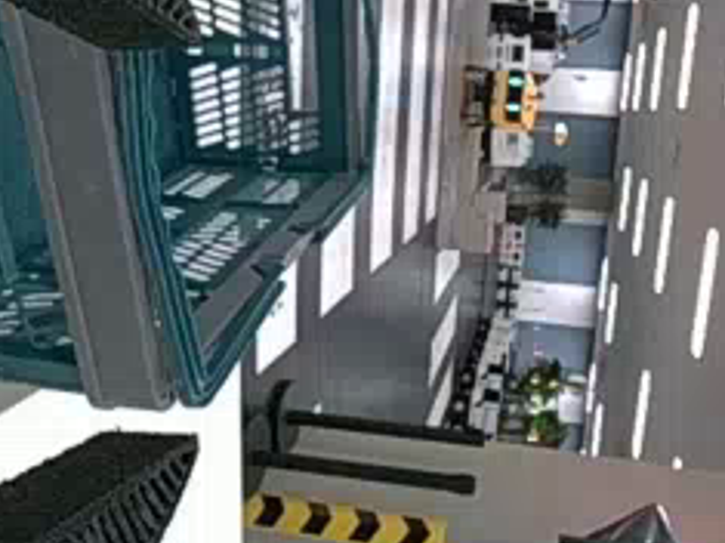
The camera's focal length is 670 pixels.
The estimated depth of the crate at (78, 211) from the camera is 9.7 in.
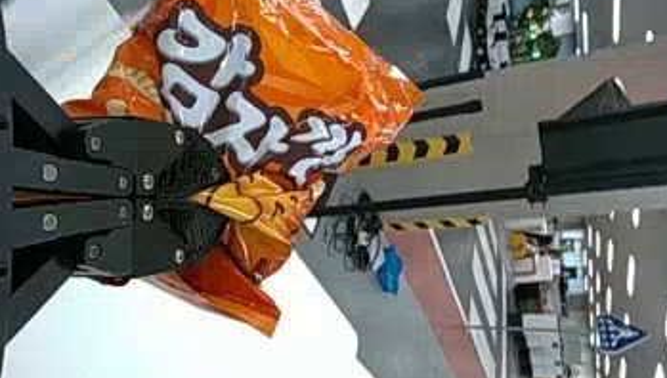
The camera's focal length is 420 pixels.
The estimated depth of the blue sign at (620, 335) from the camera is 166.3 in.
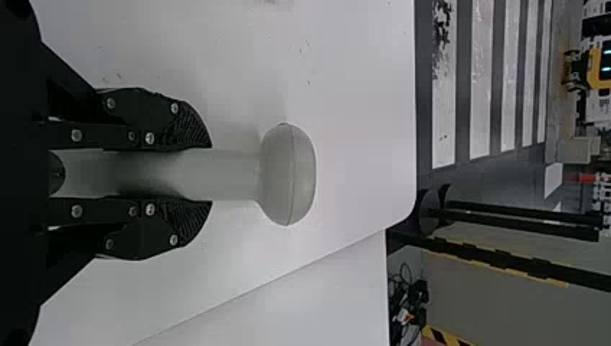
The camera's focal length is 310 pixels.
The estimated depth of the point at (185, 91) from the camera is 8.7 in.
